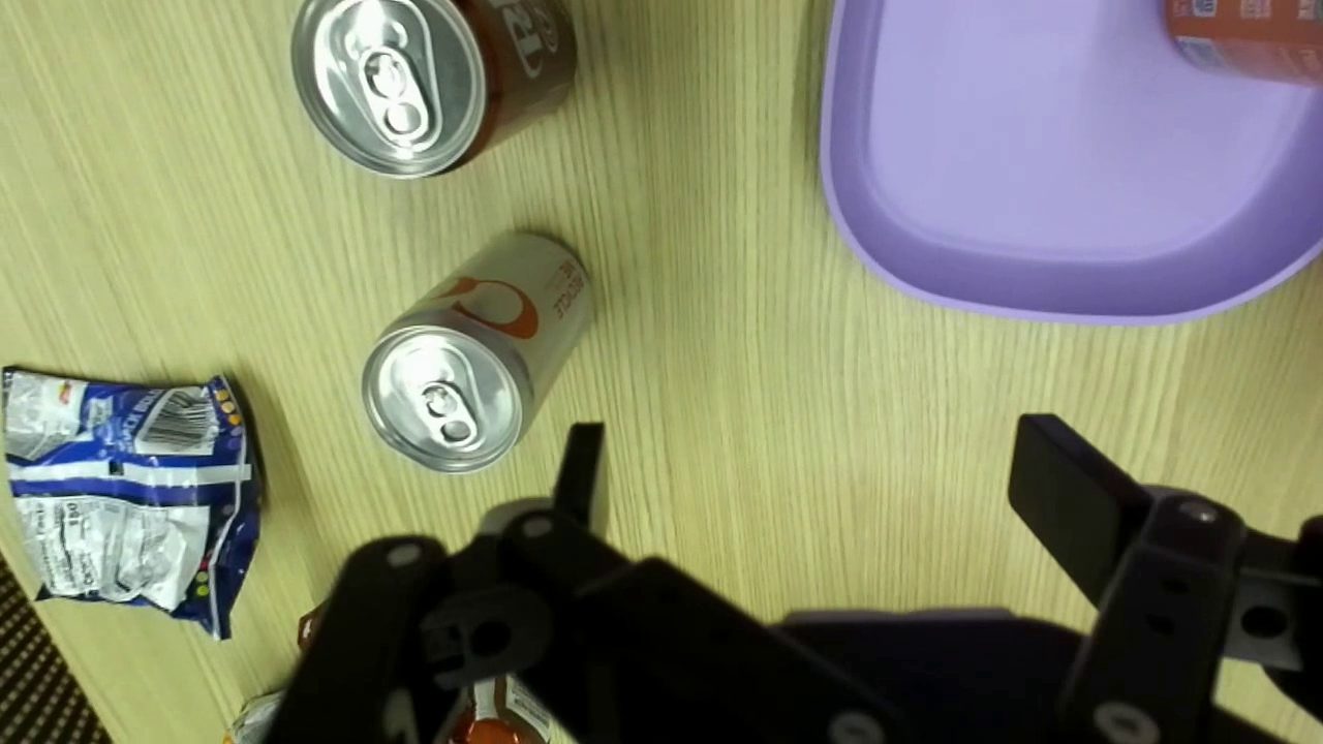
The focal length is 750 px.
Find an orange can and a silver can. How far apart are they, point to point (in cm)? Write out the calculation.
Orange can: pixel (1252, 37), depth: about 21.5 cm
Silver can: pixel (466, 360), depth: about 23.4 cm
Offset in the image plane: about 24.7 cm
Depth offset = 23.4 - 21.5 = 1.9 cm
Total distance = sqrt(offset in the image plane^2 + depth offset^2) = sqrt(24.7^2 + 1.9^2) = 24.8 cm
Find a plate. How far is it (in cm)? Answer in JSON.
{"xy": [1072, 182], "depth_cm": 28.8}
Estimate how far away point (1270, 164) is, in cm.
27.6
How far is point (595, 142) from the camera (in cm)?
30.5
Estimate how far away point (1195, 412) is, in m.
0.324
